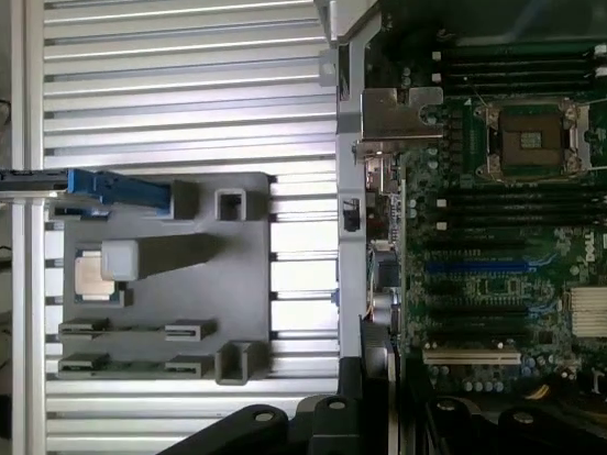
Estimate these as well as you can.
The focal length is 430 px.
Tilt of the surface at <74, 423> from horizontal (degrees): 0
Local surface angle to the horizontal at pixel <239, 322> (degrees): 1
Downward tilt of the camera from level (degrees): 80
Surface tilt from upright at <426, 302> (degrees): 88
